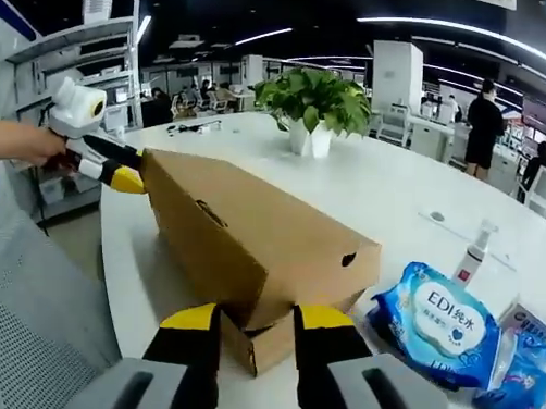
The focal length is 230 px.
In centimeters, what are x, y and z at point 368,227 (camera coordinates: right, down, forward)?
(17.3, 4.2, 39.0)

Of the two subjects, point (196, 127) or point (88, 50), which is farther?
point (88, 50)

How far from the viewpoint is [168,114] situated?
2.50 m

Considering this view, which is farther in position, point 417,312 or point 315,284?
point 417,312

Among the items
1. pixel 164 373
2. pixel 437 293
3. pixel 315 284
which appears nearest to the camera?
pixel 164 373

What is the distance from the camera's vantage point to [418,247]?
33.7 centimetres

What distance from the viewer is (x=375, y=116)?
121.10 inches

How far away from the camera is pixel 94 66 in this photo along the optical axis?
2.40 meters

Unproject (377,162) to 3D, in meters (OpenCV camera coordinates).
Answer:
(0.368, -0.145, 0.733)

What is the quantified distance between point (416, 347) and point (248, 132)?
1078mm

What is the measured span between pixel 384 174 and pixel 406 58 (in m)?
5.29

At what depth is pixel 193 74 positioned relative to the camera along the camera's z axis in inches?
229.05

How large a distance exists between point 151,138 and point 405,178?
3.749 feet

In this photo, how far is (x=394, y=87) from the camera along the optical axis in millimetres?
4298

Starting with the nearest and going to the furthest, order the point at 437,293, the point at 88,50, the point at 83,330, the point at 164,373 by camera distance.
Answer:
the point at 164,373 < the point at 83,330 < the point at 437,293 < the point at 88,50

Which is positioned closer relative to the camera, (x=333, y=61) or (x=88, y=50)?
(x=88, y=50)

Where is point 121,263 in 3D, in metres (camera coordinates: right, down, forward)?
(-0.228, 0.090, 0.283)

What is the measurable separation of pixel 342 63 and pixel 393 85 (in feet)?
5.75

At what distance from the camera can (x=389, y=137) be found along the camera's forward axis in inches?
112.94

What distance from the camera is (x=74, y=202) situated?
165.8cm

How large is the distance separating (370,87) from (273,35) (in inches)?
112.77

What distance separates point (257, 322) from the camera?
10.5cm

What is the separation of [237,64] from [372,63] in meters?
3.94
